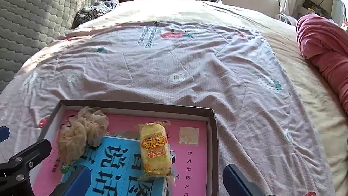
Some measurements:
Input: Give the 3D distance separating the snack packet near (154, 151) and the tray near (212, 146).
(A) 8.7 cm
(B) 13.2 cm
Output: (A) 8.7 cm
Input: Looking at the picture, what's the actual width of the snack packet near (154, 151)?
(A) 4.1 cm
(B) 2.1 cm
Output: (A) 4.1 cm
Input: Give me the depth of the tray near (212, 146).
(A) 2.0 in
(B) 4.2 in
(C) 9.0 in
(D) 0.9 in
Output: (C) 9.0 in
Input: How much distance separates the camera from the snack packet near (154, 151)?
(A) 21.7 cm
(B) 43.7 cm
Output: (A) 21.7 cm
